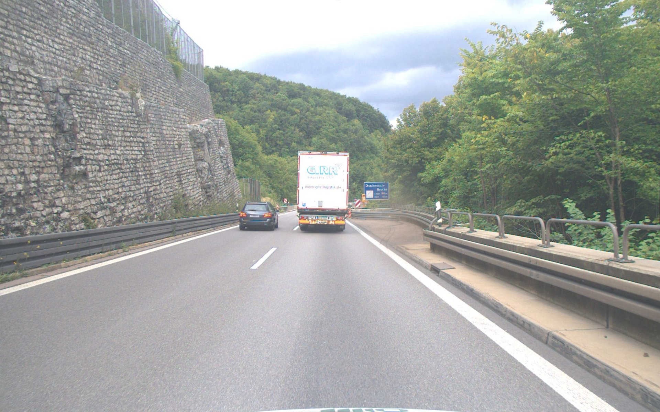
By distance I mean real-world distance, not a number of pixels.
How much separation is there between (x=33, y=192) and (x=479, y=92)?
17.3m

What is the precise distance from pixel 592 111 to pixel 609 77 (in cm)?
246

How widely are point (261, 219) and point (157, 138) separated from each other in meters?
6.20

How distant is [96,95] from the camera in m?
18.6

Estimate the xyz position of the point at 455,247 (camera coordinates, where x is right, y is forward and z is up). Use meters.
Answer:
(2.79, 12.83, -0.98)

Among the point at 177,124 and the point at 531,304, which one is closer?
the point at 531,304

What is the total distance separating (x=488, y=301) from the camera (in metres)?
8.43

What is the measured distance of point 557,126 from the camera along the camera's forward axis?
56.3 feet

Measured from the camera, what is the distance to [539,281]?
8271 millimetres

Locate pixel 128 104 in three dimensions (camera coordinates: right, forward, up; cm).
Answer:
(-817, 2191, 370)

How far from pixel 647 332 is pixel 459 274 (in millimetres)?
5337

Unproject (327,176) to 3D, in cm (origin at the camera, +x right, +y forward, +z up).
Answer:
(-38, 2694, 119)

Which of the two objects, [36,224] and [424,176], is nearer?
[36,224]

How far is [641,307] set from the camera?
5.37 metres

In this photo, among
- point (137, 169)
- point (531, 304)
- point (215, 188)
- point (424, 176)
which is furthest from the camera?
point (424, 176)

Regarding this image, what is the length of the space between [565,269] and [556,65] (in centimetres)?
1054

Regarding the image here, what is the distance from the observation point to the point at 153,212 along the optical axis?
22.1 meters

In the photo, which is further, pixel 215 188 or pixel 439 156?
pixel 439 156

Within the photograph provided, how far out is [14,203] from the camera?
1229 centimetres

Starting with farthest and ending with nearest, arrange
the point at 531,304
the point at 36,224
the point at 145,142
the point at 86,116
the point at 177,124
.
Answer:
the point at 177,124, the point at 145,142, the point at 86,116, the point at 36,224, the point at 531,304

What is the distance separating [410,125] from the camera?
5736 centimetres

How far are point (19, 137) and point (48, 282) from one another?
4.41 metres

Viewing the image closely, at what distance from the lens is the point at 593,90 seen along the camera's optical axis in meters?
16.6
